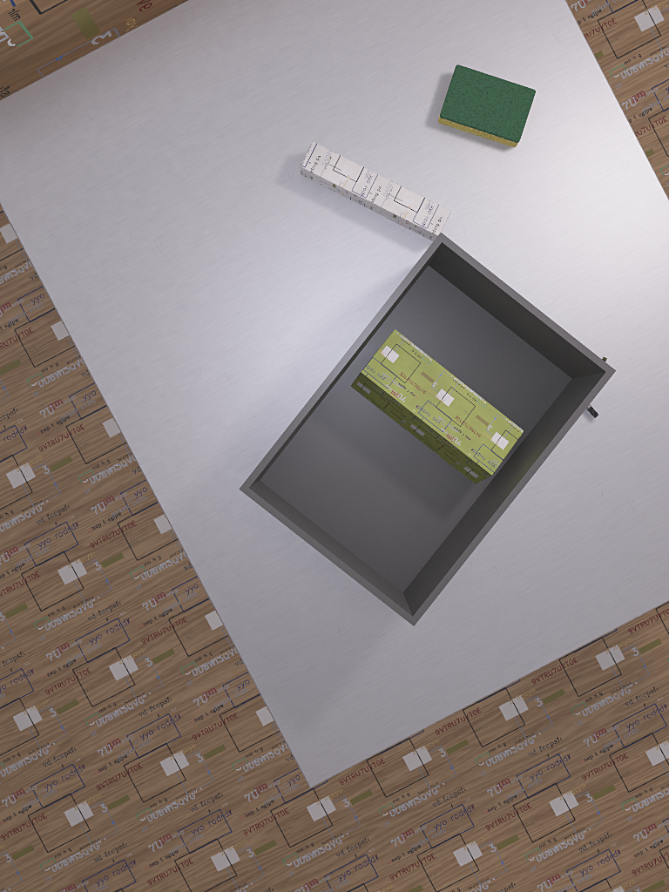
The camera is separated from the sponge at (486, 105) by 1.29 meters.
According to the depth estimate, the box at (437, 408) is 1.25 meters from the camera.
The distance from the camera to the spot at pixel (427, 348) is 1.33 meters.
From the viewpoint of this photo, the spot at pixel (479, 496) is 1.32 meters away.
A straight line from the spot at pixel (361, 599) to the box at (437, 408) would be 0.28 meters long.
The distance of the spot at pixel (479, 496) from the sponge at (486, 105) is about 0.51 meters.
